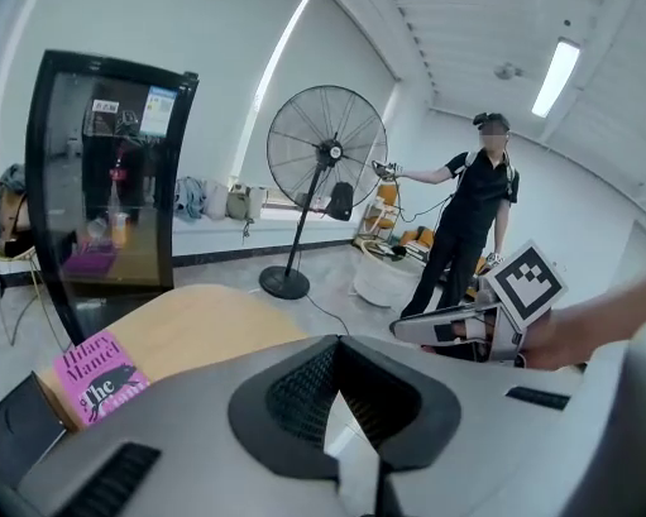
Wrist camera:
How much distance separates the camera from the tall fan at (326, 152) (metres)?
1.05 meters

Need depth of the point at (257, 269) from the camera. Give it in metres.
1.57 meters

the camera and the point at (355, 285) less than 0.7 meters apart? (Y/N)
N

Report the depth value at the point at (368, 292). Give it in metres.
1.57 meters

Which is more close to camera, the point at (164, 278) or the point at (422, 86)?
the point at (164, 278)

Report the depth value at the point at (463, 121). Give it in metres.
2.19 meters

